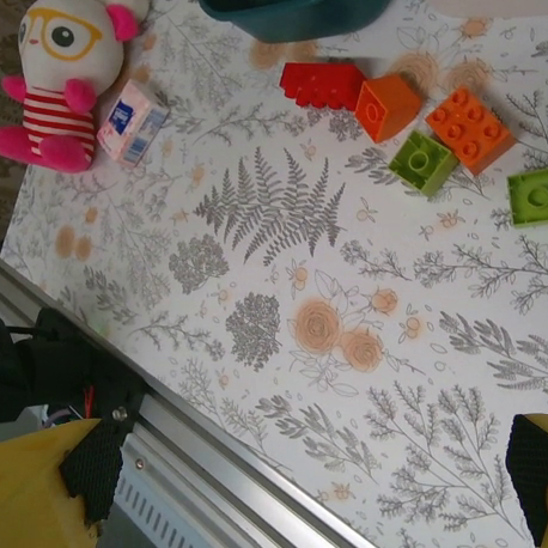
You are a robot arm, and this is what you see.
Does the teal tub located at 276,8 lie to the left of the gripper? Write 1 for yes and 0 for no.
1

Would the fingertips move past the teal tub located at 276,8 with the gripper advancing 760mm? Write 1 for yes and 0 for no.
1

